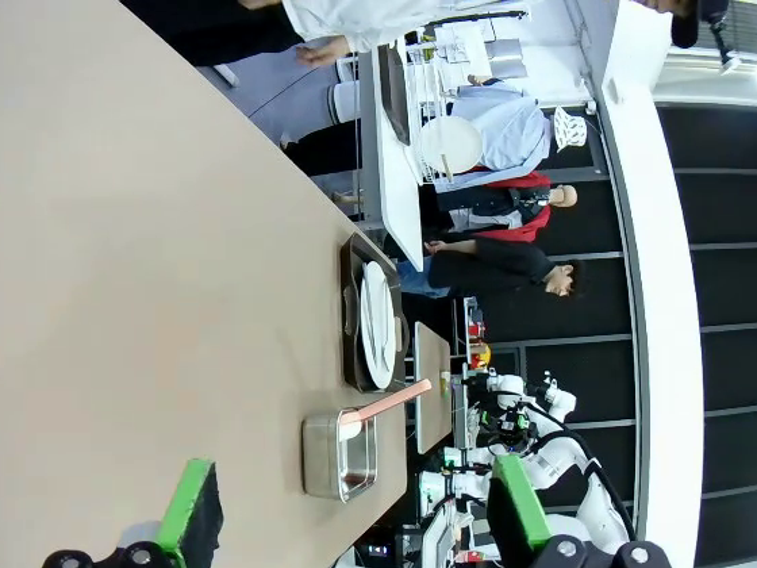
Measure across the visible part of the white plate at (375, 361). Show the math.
Actual size ~ 24.8 cm
Edge pixels: (373, 262), (381, 388)
Size in pixels = sqrt((381 - 373)**2 + (388 - 262)**2) = 126 px
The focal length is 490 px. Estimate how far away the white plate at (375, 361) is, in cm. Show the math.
Distance from the camera = focal length * actual size / size in pixels = 490 * 24.8 / 126 = 96.4 cm
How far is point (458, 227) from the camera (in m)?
3.167
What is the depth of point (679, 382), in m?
3.810
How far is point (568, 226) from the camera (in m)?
4.606
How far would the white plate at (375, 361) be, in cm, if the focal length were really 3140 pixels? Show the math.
Distance from the camera = focal length * actual size / size in pixels = 3140 * 24.8 / 126 = 618.0 cm
